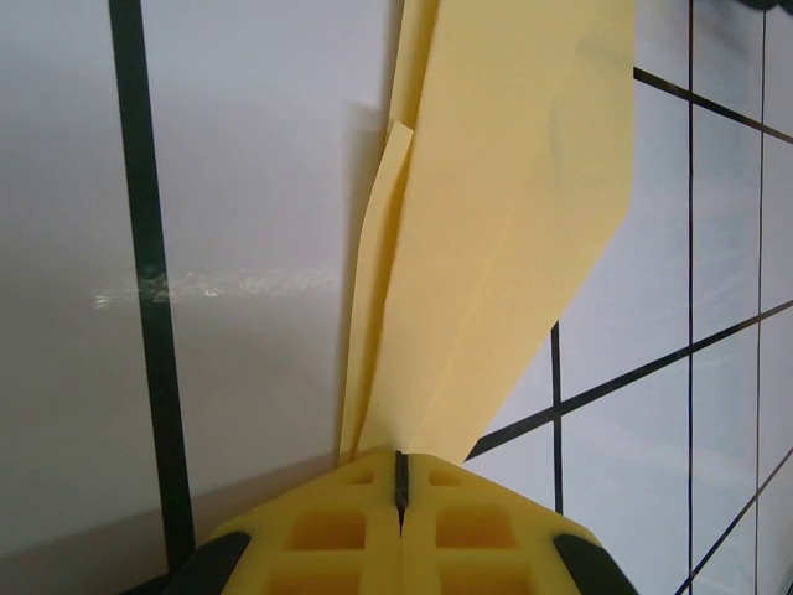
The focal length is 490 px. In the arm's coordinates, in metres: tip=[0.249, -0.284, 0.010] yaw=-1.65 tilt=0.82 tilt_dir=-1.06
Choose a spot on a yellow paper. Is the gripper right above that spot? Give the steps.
Yellow paper: at (378, 232)
Spot straight below the gripper: (386, 472)
Gap right in the picture: about -0.003 m
Gap up in the picture: about 0.047 m
Picture right, in the arm's axes = (cos(yaw), sin(yaw)) = (cos(-1.65), sin(-1.65)) = (-0.079, -0.997)
Picture up, in the arm's axes = (-sin(yaw), cos(yaw)) = (0.997, -0.079)
Move = gap right * picture right + gap up * picture up = -0.003 * (-0.079, -0.997) + 0.047 * (0.997, -0.079) = (0.047, -0.001) m
Goal = tip + move = (0.249, -0.284) + (0.047, -0.001) = (0.296, -0.285) m
Distance to move = sqrt(0.047^2 + (-0.001)^2) = 0.047 m
Lined up (within 0.02 m)? 0.047 >= 0.02, so no
